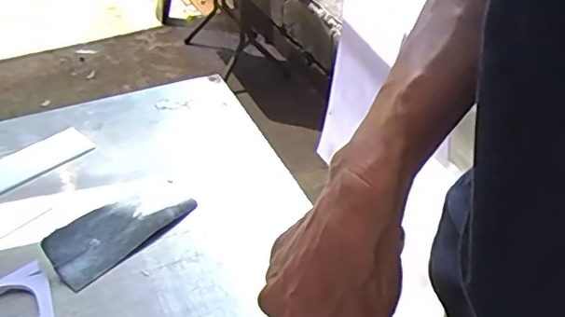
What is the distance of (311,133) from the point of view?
1.846 meters

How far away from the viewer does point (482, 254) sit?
281 millimetres

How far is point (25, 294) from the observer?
17.97 inches

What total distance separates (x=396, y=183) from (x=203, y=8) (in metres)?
2.681

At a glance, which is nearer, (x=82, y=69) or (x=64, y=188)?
(x=64, y=188)

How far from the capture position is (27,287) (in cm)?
45.9

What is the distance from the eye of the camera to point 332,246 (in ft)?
0.992

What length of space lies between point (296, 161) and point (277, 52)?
779 millimetres

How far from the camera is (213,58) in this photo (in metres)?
2.430

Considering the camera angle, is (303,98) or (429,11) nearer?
(429,11)

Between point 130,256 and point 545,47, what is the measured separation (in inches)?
14.46

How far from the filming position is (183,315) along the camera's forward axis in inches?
17.16

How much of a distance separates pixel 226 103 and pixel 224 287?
0.934ft

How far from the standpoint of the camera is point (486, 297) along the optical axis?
27.5 centimetres

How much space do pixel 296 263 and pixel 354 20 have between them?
136.0 centimetres

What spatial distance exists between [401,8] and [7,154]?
1.042 meters

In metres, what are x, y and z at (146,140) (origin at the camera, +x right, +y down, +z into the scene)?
(-0.152, -0.020, 0.624)

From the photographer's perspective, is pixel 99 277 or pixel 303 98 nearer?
pixel 99 277

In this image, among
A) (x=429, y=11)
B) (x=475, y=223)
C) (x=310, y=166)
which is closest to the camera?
(x=475, y=223)

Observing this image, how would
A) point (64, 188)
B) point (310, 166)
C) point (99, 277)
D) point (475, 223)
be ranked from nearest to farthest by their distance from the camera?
point (475, 223) → point (99, 277) → point (64, 188) → point (310, 166)

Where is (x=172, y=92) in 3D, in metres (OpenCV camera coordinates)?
(-0.139, -0.083, 0.698)

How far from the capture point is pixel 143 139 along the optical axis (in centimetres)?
62.6

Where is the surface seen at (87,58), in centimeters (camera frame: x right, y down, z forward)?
(-82.1, -42.1, 233.6)
